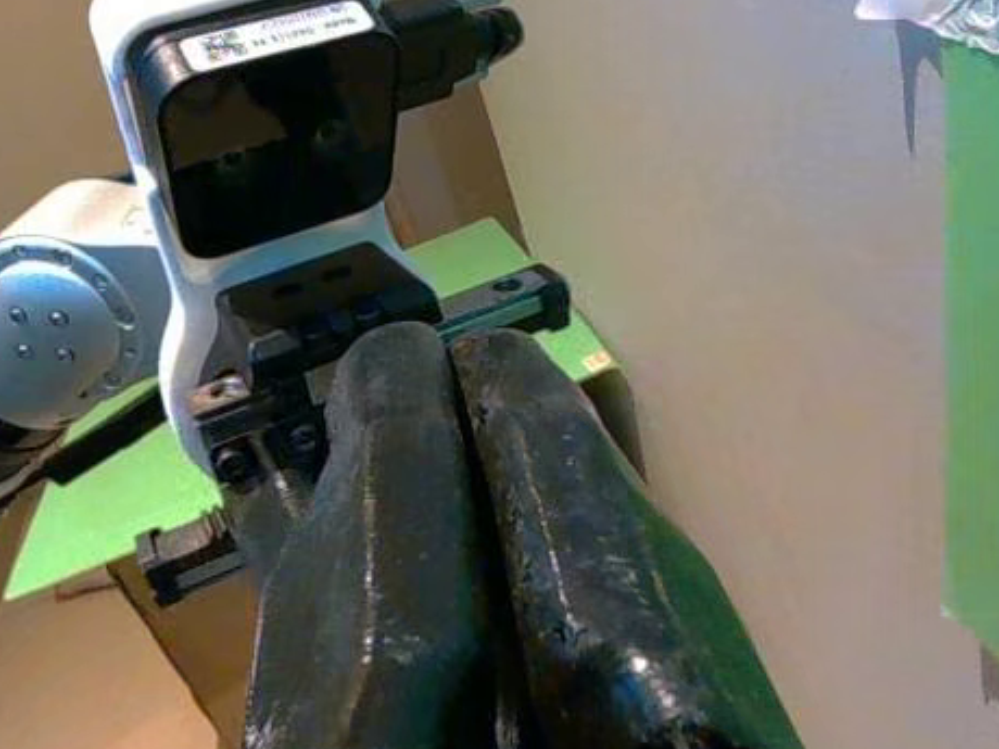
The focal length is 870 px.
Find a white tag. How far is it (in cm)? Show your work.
Pixel: (305, 27)
Edges: (185, 57), (368, 12)
Size in the image = √((368 - 185)² + (57 - 12)²) = 188 px
Actual size ≈ 3.3 cm
Depth = focal length · actual size / size in the image = 870 · 3.3 / 188 = 15.3 cm
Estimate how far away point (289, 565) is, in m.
0.064
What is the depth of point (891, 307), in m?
0.354
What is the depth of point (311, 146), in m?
0.164
